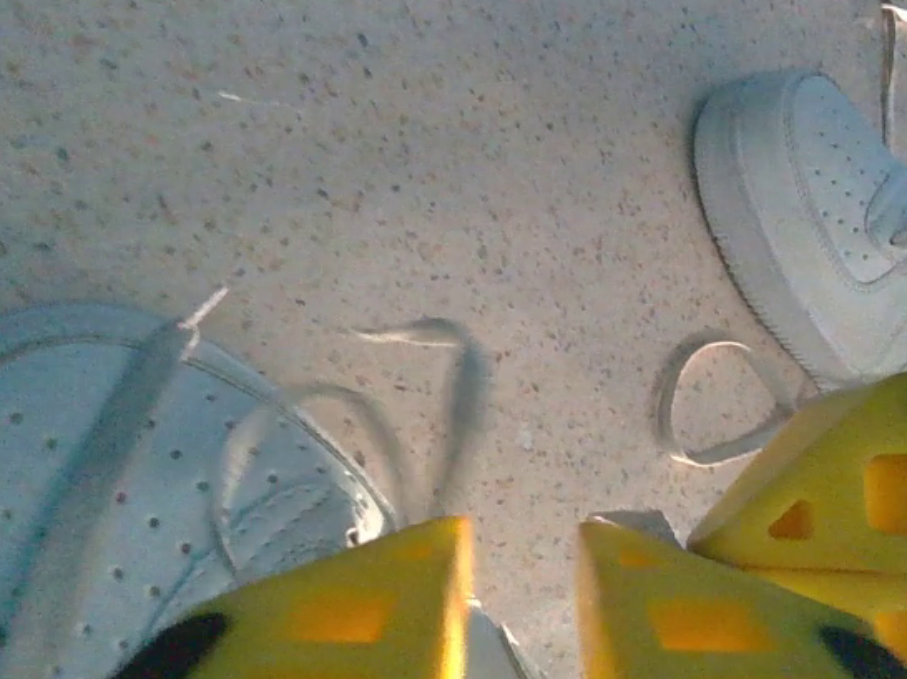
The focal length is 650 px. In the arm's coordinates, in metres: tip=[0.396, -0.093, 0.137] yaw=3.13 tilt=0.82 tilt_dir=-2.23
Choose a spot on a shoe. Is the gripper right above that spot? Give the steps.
Shoe: at (841, 258)
Spot straight below the gripper: (375, 507)
Gap right in the image ≈ 0.204 m
Gap up in the image ≈ 0.086 m
Image right, in the arm's axes = (cos(yaw), sin(yaw)) = (cos(3.13), sin(3.13)) = (-1.000, 0.012)
Image up, in the arm's axes = (-sin(yaw), cos(yaw)) = (-0.012, -1.000)
Move = gap right * image right + gap up * image up = 0.204 * (-1.000, 0.012) + 0.086 * (-0.012, -1.000) = (-0.205, -0.084) m
Target = tip + move = (0.396, -0.093) + (-0.205, -0.084) = (0.191, -0.177) m
Length of the move = sqrt((-0.205)^2 + (-0.084)^2) = 0.222 m
Lined up (within 0.02 m)? 0.222 >= 0.02, so no
